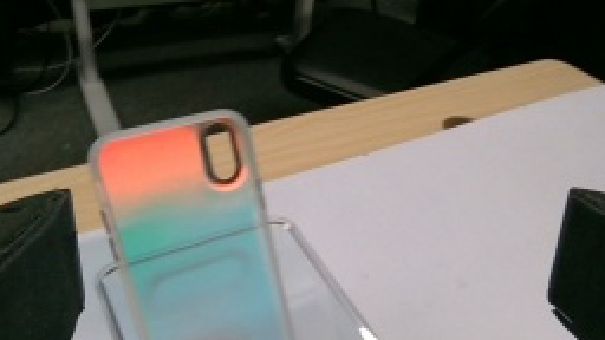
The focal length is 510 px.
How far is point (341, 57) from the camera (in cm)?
102.6
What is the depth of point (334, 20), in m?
1.159
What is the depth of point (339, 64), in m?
1.004
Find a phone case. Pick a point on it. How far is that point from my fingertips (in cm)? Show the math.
Where the fingertips would meet: at (328, 219), depth: about 11.2 cm
Phone case: at (185, 211), depth: about 24.0 cm
Ahead = object depth - fingertip depth = 24.0 - 11.2 = 12.8 cm
Right of the fingertips: about -5.5 cm
Down from the fingertips: about -0.1 cm
Straight-line distance = sqrt(ahead^2 + right^2 + down^2) = sqrt(12.8^2 + (-5.5)^2 + (-0.1)^2) = 13.9 cm
